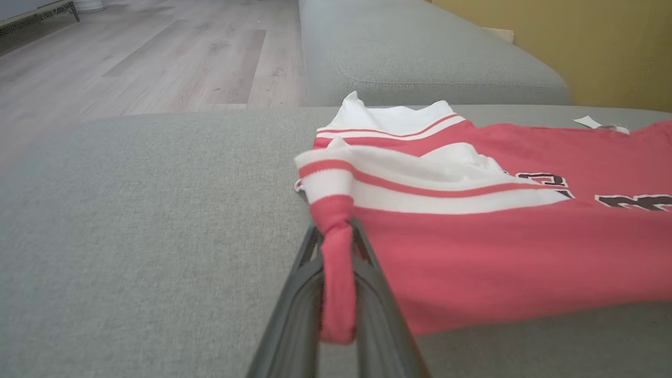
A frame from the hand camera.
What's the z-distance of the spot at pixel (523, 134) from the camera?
Estimated at 283 millimetres.
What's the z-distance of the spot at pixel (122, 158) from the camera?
Estimated at 256 millimetres.
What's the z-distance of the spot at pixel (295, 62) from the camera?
Estimated at 1554 millimetres.
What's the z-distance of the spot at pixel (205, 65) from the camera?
Estimated at 1453 millimetres.
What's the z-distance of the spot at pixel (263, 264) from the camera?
Estimated at 171 millimetres.
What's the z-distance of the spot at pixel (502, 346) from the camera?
Estimated at 142 millimetres.
